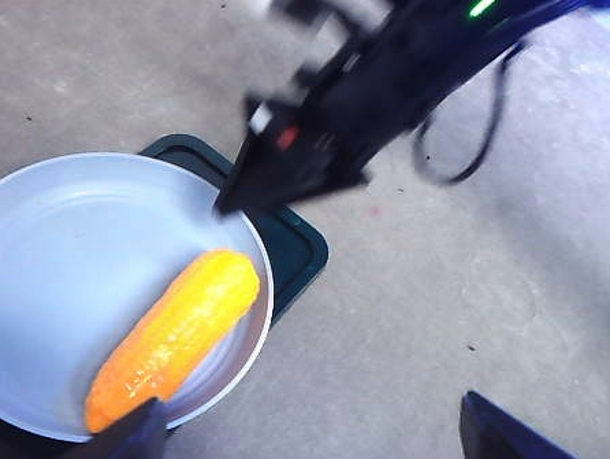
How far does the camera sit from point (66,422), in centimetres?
Around 34.3 centimeters.
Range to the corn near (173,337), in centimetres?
Approximately 35.6 centimeters.
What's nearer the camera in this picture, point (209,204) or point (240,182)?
Point (240,182).
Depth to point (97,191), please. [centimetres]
Roughly 43.9 centimeters.
